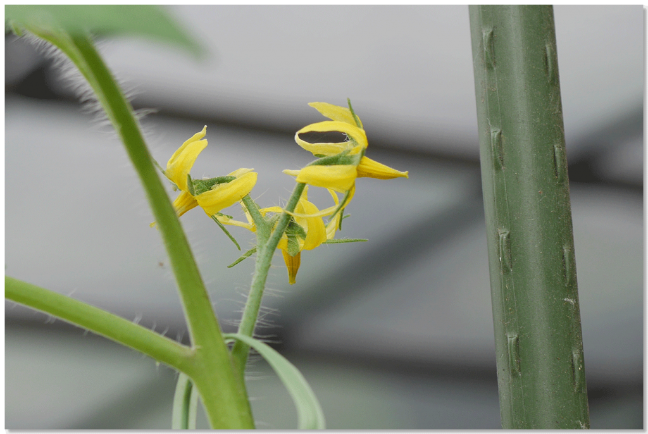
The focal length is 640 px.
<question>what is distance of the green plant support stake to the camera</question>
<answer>5.2 in</answer>
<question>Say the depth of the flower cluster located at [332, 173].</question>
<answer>3.8 in</answer>
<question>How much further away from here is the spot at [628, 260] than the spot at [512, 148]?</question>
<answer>2.3 in</answer>
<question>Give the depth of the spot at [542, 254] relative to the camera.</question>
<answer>5.2 in</answer>
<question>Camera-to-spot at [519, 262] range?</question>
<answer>5.2 in</answer>
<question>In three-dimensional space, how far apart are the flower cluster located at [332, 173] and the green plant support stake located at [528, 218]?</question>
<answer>2.2 in</answer>
